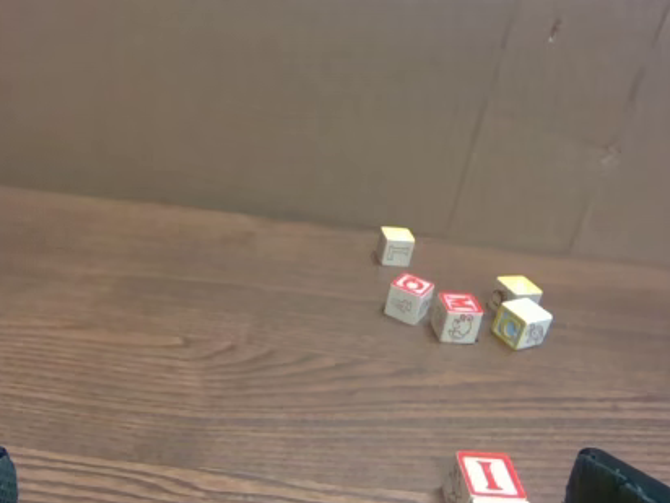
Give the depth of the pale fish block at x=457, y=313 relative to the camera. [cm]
42 cm
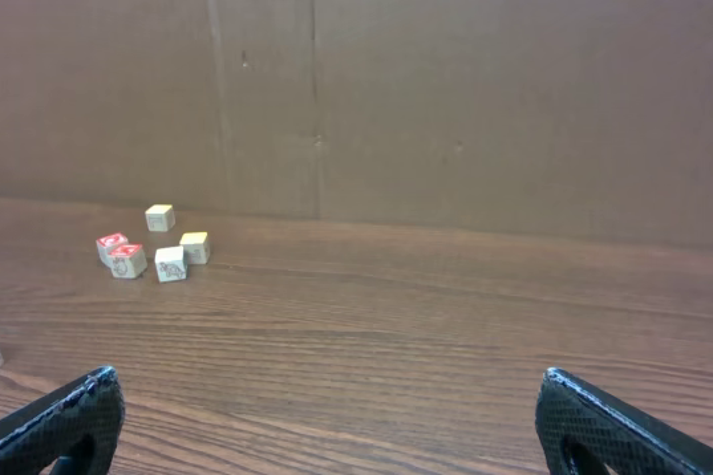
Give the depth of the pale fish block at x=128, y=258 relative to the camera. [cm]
49 cm
